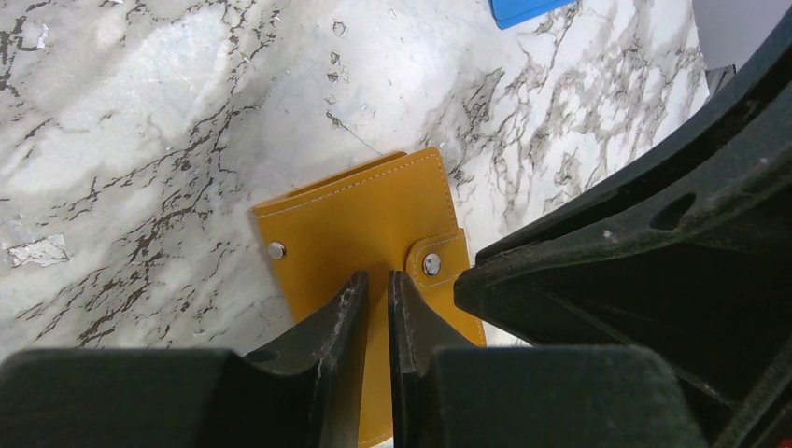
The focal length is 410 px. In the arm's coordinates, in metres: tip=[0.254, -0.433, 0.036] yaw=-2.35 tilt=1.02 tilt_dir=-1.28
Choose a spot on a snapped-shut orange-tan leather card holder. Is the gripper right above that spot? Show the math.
Snapped-shut orange-tan leather card holder: at (365, 215)
Where the gripper would land: (349, 273)
Offset right in the picture ≈ -0.003 m
Offset up in the picture ≈ 0.023 m
Picture right, in the arm's axes = (cos(yaw), sin(yaw)) = (cos(-2.35), sin(-2.35)) = (-0.703, -0.711)
Picture up, in the arm's axes = (-sin(yaw), cos(yaw)) = (0.711, -0.703)
Move = offset right * picture right + offset up * picture up = -0.003 * (-0.703, -0.711) + 0.023 * (0.711, -0.703) = (0.018, -0.014) m
Goal = tip + move = (0.254, -0.433) + (0.018, -0.014) = (0.272, -0.447) m
Length of the move = sqrt(0.018^2 + (-0.014)^2) = 0.023 m
Lined up (within 0.02 m)? 0.023 >= 0.02, so no
